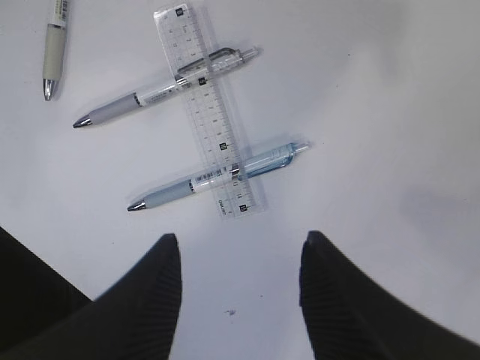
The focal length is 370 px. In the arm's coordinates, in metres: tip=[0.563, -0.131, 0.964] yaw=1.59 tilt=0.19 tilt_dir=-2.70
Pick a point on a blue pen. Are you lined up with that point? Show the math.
Blue pen: at (275, 159)
Spot straight below the gripper: (251, 144)
Offset right in the picture ≈ 0.019 m
Offset up in the picture ≈ -0.009 m
Picture right, in the arm's axes = (cos(yaw), sin(yaw)) = (cos(1.59), sin(1.59)) = (-0.019, 1.000)
Picture up, in the arm's axes = (-sin(yaw), cos(yaw)) = (-1.000, -0.019)
Move = offset right × picture right + offset up × picture up = 0.019 × (-0.019, 1.000) + (-0.009) × (-1.000, -0.019) = (0.009, 0.019) m
New position = tip + move = (0.563, -0.131) + (0.009, 0.019) = (0.572, -0.112) m
Length of the move = √(0.009² + 0.019²) = 0.021 m
Lined up (within 0.02 m)? 0.021 ≥ 0.02, so no
